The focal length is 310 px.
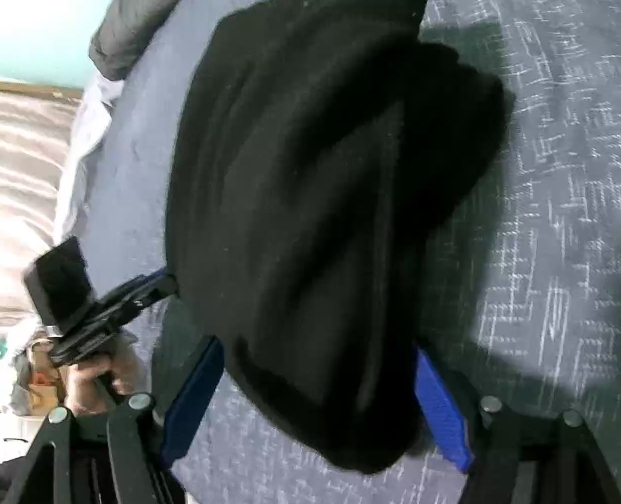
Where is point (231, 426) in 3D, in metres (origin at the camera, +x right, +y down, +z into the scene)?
(-0.070, 0.153, 0.236)

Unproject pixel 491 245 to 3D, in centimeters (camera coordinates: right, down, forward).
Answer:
(7.7, -0.3, 11.6)

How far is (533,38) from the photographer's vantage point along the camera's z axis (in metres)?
0.099

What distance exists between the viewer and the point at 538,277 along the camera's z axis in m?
0.099

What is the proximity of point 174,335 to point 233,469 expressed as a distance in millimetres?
165

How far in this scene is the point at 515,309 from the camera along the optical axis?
0.105 meters

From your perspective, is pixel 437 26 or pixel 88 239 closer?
pixel 437 26

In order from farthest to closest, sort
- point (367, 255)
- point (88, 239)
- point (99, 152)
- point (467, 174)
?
point (99, 152), point (88, 239), point (467, 174), point (367, 255)

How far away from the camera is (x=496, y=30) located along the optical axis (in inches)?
4.48

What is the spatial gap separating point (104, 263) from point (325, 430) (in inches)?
27.38

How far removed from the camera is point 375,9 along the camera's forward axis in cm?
9.4

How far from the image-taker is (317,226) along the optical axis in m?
0.097

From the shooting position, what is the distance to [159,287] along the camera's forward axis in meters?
0.266

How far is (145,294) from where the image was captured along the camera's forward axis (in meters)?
0.265

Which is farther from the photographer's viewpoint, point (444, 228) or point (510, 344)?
point (444, 228)

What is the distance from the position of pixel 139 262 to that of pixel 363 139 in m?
0.438

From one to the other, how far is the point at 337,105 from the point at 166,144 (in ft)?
1.338

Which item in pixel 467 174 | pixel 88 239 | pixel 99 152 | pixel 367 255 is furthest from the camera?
pixel 99 152

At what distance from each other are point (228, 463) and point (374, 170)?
0.286 m

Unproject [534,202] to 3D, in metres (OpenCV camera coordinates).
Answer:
(0.093, -0.021, 0.103)

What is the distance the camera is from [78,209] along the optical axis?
974 mm

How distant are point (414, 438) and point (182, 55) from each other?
2.202ft

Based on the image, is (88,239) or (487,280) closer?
(487,280)
